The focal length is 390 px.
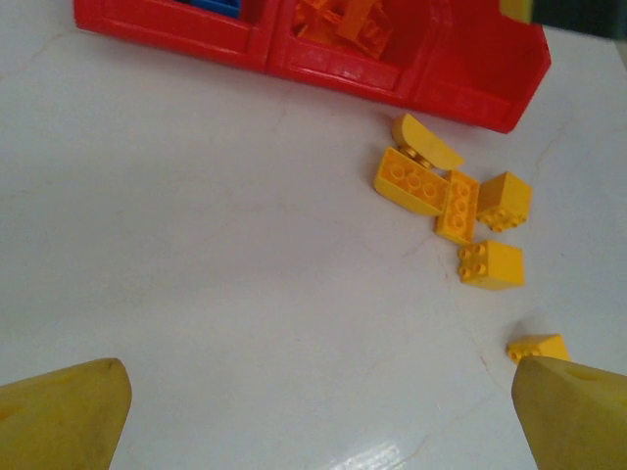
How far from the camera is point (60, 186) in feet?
0.751

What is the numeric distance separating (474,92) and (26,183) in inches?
13.39

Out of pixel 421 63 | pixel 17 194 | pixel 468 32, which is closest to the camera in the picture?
pixel 17 194

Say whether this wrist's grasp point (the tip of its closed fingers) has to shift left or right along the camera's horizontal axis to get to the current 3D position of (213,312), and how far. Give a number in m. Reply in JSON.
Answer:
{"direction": "left", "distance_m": 0.065}

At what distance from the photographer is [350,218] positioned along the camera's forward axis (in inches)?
11.88

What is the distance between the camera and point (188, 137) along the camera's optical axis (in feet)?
0.881

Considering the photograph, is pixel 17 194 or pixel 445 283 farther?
pixel 445 283

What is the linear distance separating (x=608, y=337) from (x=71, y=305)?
0.468 meters

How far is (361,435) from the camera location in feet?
0.850

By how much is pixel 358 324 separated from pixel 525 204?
19.1 cm

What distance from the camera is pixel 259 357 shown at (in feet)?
0.810

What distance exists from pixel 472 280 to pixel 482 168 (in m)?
0.125

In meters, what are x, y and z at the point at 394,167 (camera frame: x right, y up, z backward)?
(0.065, 0.054, -0.311)

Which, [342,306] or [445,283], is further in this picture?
[445,283]

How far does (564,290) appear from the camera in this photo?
0.376 m

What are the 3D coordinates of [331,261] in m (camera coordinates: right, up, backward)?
(0.013, -0.020, -0.285)

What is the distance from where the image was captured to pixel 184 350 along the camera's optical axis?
23.1cm

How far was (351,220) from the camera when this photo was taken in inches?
11.87

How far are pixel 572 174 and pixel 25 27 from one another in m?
0.519

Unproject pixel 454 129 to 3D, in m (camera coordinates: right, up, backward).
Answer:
(0.137, 0.103, -0.376)

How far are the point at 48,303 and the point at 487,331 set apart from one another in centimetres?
31.8

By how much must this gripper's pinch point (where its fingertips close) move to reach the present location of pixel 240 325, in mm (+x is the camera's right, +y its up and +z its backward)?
(-49, -24, -154)

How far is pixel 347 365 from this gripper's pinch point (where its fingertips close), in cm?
18.5

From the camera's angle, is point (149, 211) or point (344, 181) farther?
point (344, 181)

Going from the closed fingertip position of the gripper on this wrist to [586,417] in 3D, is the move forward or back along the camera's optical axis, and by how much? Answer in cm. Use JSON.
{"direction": "back", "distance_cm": 2.4}

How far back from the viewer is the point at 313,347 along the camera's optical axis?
0.263 metres

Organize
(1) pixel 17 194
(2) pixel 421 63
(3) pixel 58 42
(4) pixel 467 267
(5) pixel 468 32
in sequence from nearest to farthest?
(1) pixel 17 194
(3) pixel 58 42
(2) pixel 421 63
(4) pixel 467 267
(5) pixel 468 32
